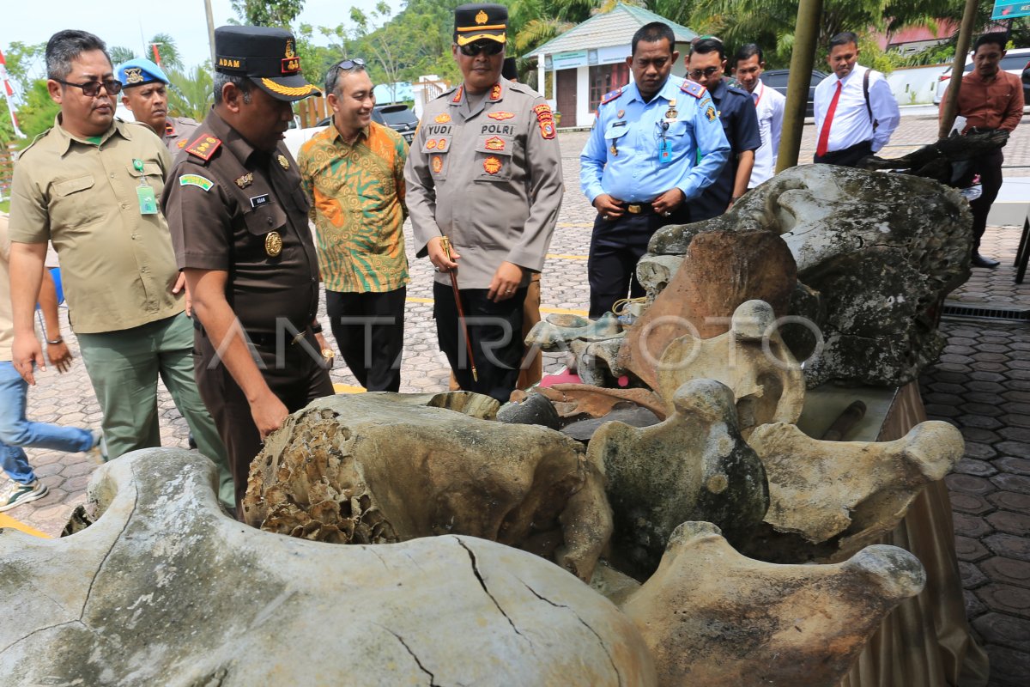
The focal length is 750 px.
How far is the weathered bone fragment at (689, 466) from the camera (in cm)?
117.9
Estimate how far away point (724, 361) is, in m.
1.522
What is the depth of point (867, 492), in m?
1.251
